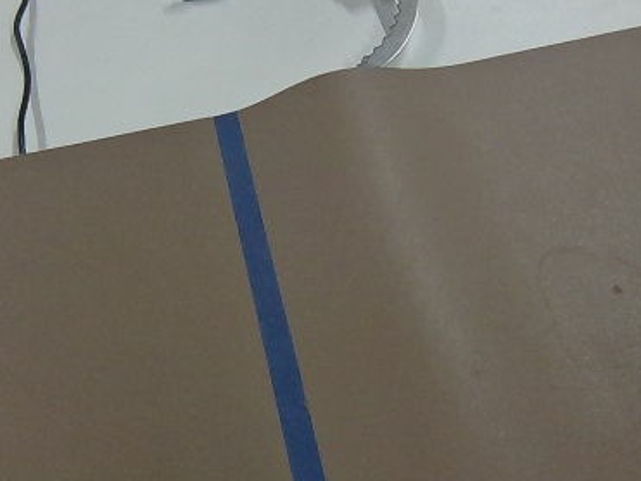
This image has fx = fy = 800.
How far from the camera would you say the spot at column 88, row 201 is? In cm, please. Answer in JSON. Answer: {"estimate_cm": 31}
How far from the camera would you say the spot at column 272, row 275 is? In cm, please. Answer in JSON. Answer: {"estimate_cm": 29}
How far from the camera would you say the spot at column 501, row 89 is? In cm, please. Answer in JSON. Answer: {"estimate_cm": 34}
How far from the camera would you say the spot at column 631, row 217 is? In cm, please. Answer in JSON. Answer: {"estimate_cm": 30}
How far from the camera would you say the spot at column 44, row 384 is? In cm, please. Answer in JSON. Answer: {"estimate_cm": 28}
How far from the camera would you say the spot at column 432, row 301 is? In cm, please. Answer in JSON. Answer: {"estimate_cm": 29}
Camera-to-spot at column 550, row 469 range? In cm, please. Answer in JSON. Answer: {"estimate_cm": 25}
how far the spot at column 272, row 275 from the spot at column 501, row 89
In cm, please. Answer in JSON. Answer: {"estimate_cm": 13}
